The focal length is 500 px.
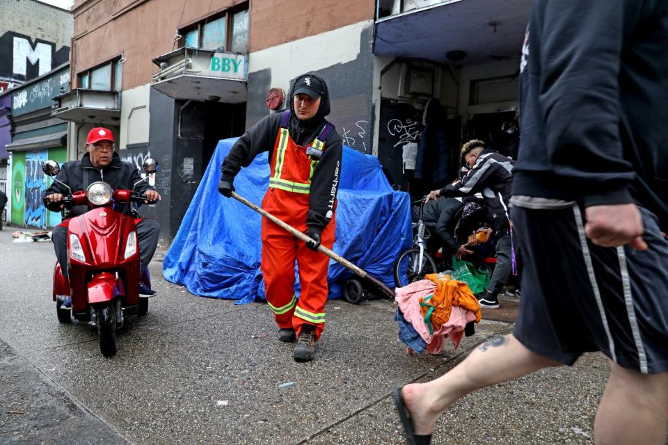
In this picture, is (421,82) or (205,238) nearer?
(205,238)

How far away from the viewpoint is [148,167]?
3.85m

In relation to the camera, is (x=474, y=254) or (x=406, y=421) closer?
(x=406, y=421)

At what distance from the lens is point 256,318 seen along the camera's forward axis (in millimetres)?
4188

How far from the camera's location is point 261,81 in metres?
8.29

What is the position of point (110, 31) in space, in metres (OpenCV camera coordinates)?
(-5.62, -4.80, 12.48)

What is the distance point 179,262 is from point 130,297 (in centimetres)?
222

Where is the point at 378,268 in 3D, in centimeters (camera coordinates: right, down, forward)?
(46, 46, 505)

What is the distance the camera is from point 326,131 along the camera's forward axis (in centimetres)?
338

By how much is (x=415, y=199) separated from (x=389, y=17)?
8.21ft

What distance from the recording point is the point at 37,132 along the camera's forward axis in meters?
17.6

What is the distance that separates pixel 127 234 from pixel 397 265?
278 cm

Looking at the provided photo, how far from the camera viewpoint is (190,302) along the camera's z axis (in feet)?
15.8

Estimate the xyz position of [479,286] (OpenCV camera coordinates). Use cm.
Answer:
(165, 73, 564)

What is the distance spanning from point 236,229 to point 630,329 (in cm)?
448

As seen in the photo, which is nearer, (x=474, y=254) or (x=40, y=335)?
(x=40, y=335)

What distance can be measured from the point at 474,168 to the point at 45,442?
4181 millimetres

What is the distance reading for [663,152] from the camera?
4.20 feet

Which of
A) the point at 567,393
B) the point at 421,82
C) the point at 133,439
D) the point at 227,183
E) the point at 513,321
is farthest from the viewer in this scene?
the point at 421,82

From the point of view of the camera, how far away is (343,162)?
527 centimetres

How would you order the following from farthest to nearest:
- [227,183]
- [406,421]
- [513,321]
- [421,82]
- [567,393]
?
1. [421,82]
2. [513,321]
3. [227,183]
4. [567,393]
5. [406,421]

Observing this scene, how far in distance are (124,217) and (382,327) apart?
83.5 inches

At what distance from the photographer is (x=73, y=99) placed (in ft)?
39.8
